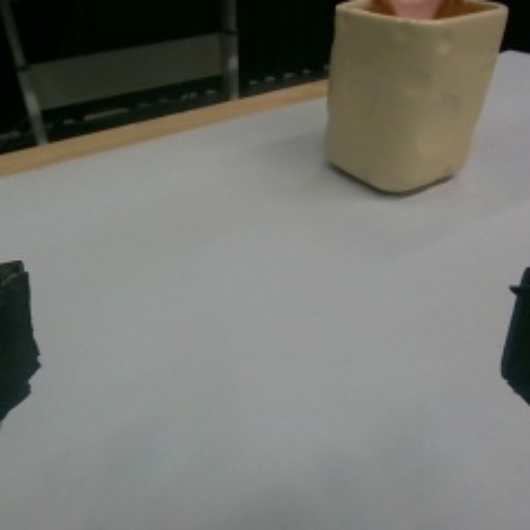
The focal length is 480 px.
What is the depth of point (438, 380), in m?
0.206
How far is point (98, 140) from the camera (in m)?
0.480
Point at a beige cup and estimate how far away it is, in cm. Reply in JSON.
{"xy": [414, 67], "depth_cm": 27.4}
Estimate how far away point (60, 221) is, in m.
0.321
